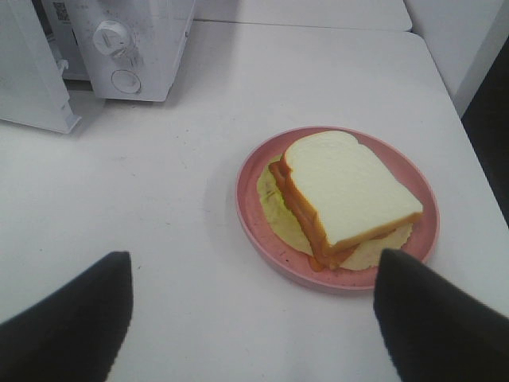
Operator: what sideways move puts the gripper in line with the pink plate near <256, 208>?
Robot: Close to 0.008 meters to the right.
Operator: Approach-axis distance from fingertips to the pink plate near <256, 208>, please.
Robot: Estimated 0.274 meters.
